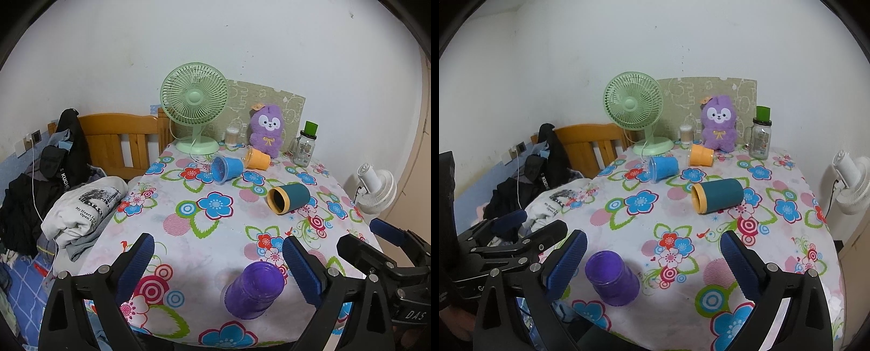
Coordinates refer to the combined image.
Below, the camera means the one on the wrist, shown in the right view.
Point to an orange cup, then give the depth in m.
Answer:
(701, 155), 0.483 m

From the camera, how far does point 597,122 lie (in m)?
0.835

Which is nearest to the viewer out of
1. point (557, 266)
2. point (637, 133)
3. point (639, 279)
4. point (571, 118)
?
point (557, 266)

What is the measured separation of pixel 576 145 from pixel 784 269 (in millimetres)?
1101

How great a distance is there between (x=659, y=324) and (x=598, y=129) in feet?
2.826

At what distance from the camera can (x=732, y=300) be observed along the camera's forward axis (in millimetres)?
182

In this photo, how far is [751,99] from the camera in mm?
513

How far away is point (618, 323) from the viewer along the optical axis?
0.177 metres

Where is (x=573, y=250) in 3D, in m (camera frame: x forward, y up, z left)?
(0.087, -0.040, 0.049)

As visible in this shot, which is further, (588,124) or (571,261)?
(588,124)

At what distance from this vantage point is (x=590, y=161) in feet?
3.224

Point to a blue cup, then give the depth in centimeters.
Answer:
(664, 168), 45.0 centimeters

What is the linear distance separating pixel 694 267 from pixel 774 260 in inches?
5.92

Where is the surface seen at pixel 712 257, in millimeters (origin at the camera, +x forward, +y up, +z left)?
(254, -126, -102)

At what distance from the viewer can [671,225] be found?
0.334 metres

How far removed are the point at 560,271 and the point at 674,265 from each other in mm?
225

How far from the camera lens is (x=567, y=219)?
0.387 metres

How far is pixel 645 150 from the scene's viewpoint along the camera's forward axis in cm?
64.8

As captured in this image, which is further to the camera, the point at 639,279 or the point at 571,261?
the point at 639,279
